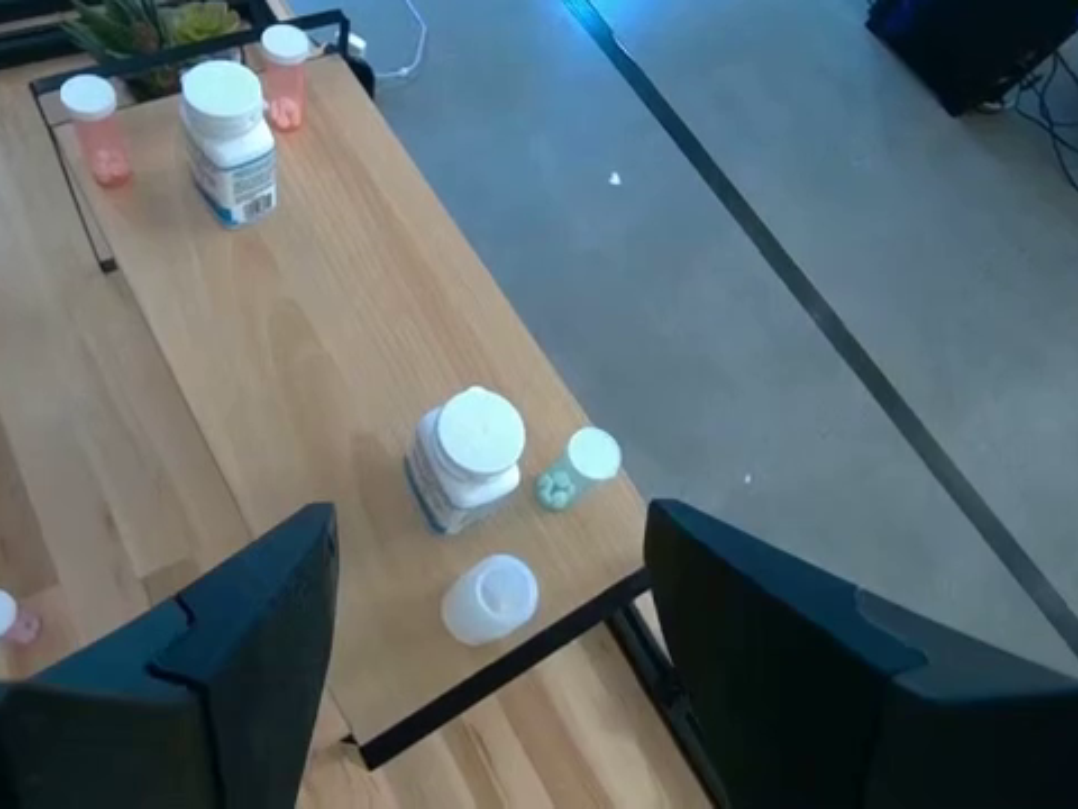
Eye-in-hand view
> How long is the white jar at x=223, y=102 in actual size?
0.089 m
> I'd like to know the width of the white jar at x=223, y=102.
0.045 m
